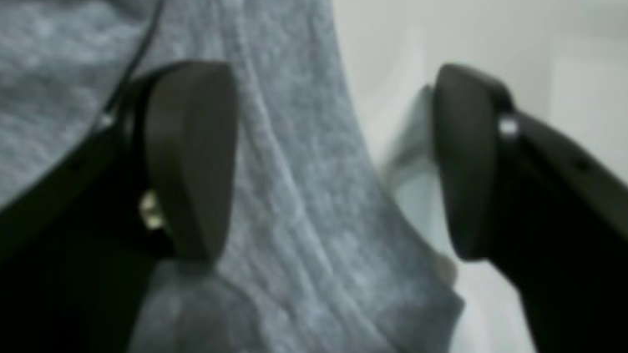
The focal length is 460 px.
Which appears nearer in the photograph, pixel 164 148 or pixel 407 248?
pixel 164 148

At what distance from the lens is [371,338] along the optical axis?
11.7 centimetres

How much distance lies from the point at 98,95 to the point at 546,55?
105 millimetres

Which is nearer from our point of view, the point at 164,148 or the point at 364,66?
the point at 164,148

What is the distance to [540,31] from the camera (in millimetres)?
101

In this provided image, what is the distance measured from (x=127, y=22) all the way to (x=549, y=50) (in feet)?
0.32

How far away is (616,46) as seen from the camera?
10.1 centimetres

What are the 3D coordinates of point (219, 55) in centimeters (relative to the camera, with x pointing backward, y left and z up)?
(-10.6, 2.2, 2.8)

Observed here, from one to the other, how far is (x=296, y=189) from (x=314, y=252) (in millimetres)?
17

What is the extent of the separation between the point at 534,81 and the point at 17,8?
0.398 ft

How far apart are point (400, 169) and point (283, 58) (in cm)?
4.0

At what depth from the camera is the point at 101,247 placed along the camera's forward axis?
0.251 feet

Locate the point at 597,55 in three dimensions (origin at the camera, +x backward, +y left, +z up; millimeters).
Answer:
(-102, -66, 28)

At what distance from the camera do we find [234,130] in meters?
0.10

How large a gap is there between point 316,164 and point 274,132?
0.01 meters

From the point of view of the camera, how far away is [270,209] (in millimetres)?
114

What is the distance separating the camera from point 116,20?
0.335 feet

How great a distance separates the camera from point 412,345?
118mm

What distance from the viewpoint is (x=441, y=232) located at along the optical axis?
0.12m

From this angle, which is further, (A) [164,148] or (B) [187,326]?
(B) [187,326]

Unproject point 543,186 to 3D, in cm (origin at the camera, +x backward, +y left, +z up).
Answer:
(-7.2, -3.6, -0.2)
